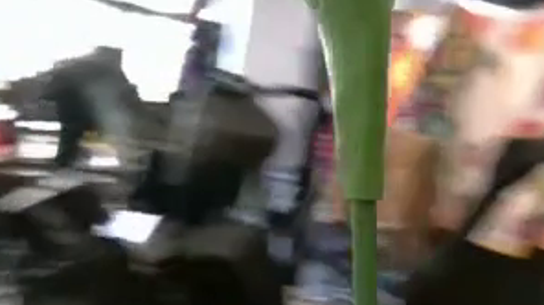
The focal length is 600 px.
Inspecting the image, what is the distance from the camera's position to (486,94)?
2.81 meters

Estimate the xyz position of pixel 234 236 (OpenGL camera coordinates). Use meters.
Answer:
(-0.023, -0.053, -0.370)

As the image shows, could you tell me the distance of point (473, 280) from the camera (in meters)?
2.90

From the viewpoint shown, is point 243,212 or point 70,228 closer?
point 70,228

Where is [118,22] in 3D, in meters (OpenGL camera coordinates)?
(-1.029, 0.858, -4.227)

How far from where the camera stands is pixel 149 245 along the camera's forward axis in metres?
0.37

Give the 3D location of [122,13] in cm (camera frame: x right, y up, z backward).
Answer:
(-100.8, 92.3, -424.9)

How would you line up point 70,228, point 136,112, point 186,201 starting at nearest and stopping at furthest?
point 70,228 → point 186,201 → point 136,112

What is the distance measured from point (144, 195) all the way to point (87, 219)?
73mm

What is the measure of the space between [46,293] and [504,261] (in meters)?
2.74

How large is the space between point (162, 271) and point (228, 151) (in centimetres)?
8.7

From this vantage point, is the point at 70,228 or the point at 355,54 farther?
the point at 70,228

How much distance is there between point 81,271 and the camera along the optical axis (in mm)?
317

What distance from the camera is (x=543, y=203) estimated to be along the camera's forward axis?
258.5cm

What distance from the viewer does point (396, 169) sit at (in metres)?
3.06

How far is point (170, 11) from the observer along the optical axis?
4.30 m

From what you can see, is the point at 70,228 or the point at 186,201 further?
the point at 186,201

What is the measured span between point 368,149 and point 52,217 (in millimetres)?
268

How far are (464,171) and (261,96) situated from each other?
2.64m

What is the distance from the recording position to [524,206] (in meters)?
2.65

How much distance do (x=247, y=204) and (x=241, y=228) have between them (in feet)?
0.07

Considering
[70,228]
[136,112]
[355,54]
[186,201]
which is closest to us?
[355,54]

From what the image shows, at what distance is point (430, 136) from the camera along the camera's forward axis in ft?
10.11
